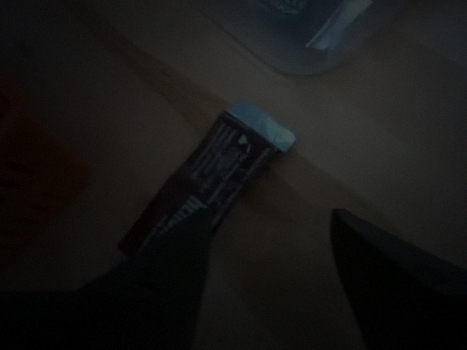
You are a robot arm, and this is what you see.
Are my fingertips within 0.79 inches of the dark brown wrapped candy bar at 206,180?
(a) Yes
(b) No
b
